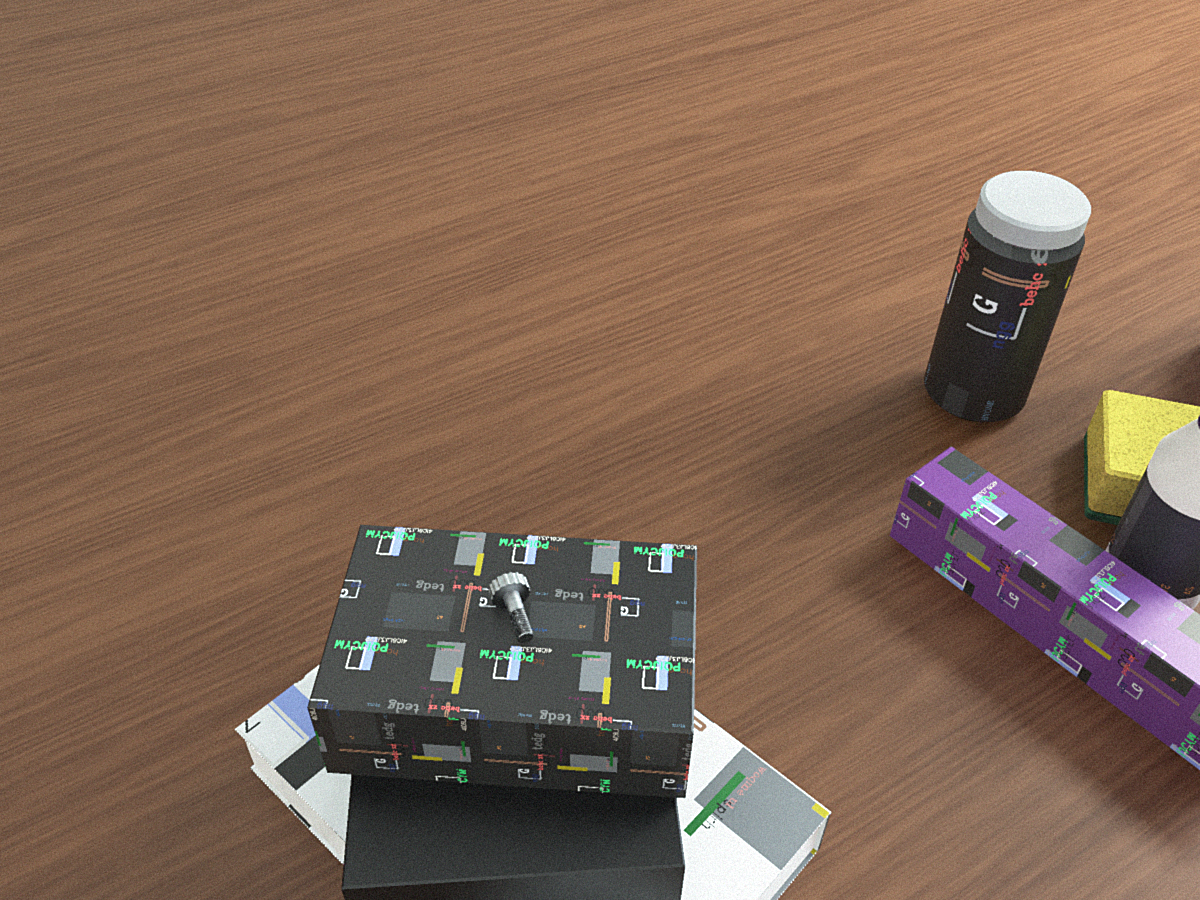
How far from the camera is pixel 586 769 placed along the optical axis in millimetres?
407

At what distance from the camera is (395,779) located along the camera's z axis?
421 mm

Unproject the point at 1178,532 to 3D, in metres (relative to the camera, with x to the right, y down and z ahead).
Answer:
(0.272, 0.039, 0.544)

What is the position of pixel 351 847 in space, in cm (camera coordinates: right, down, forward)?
(-8.6, 13.8, 40.2)

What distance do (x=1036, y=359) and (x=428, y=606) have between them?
0.398 m

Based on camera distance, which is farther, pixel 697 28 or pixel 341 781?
pixel 697 28

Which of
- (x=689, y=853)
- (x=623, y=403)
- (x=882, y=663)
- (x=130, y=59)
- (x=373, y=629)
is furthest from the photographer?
(x=130, y=59)

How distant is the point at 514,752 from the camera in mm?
402

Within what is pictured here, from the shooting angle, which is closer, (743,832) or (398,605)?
(398,605)

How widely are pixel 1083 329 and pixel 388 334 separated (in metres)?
0.446

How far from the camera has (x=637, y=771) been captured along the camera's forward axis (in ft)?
1.329

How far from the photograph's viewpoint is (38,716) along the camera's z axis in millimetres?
537

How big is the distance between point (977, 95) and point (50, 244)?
2.392 feet

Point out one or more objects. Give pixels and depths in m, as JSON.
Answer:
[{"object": "box", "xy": [499, 695], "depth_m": 0.394}]

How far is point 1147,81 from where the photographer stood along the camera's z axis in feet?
3.225

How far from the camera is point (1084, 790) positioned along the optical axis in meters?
0.516

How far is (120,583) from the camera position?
592mm

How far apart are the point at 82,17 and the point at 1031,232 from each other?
34.39 inches
